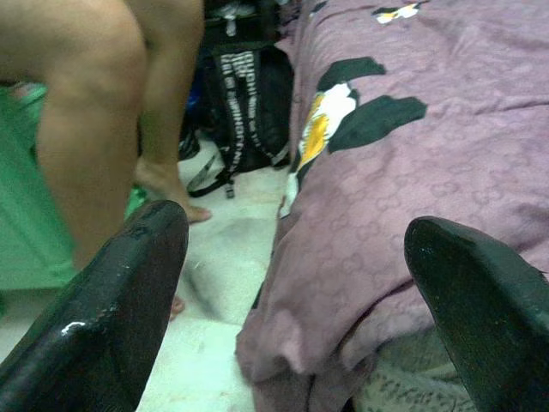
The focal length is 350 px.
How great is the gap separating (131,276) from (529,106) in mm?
350

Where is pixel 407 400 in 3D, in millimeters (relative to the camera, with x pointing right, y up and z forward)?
(90, -132, 238)

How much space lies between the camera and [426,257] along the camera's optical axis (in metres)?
0.091

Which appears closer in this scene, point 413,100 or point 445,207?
point 445,207

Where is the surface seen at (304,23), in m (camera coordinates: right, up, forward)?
(0.078, 0.519, 0.986)

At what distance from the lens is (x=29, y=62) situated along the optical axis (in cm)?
38.2

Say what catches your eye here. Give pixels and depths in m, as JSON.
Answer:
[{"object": "black bag", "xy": [244, 103], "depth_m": 0.998}]

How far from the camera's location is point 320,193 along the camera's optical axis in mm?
294

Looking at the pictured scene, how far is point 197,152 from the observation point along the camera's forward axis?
1216mm

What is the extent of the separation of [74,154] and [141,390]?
1.409 ft

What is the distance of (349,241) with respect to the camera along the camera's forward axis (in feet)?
0.752

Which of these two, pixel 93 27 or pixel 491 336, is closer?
pixel 491 336

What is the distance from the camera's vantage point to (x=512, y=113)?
0.936 feet

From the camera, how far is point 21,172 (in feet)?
1.880

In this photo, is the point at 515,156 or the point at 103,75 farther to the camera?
the point at 103,75

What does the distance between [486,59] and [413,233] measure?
42.0cm

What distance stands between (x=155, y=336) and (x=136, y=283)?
0.065ft

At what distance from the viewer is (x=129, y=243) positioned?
72mm
